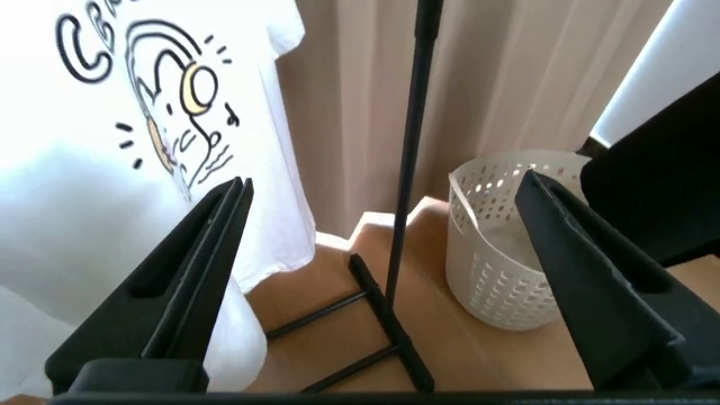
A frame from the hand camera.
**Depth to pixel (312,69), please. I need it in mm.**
I'd say 676 millimetres.

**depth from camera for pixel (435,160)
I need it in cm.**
Close to 108.5 centimetres.

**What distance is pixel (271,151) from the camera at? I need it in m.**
0.530 metres.

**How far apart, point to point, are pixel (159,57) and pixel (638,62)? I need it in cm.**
Approximately 138.7 centimetres.

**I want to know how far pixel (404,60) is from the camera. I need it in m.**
Maybe 0.781 metres.

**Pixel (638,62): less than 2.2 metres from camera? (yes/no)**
Yes.

